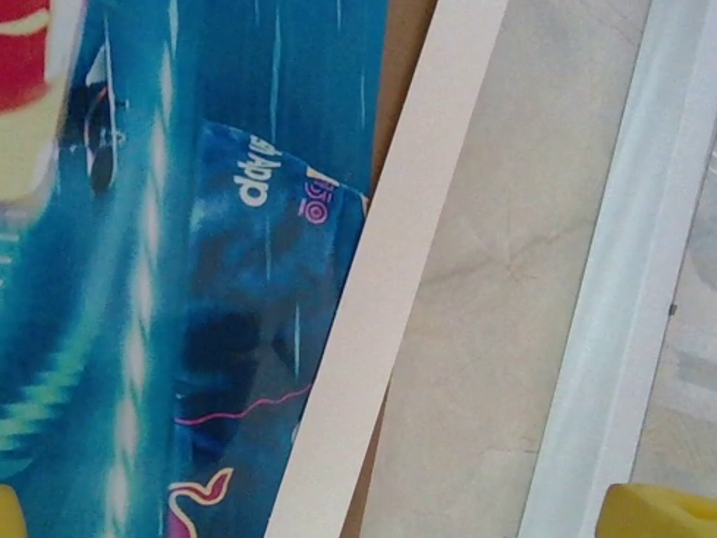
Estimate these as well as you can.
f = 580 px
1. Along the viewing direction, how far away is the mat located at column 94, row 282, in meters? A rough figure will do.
Somewhere near 0.14 meters.
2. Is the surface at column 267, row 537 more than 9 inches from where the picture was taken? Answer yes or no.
no
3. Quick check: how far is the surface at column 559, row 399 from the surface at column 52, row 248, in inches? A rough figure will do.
I get 7 inches.
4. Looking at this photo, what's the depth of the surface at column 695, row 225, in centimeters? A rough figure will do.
Close to 27 centimeters.
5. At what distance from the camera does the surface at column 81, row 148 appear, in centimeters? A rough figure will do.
I'd estimate 14 centimeters.
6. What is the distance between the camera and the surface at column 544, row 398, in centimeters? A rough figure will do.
It's about 22 centimeters away.
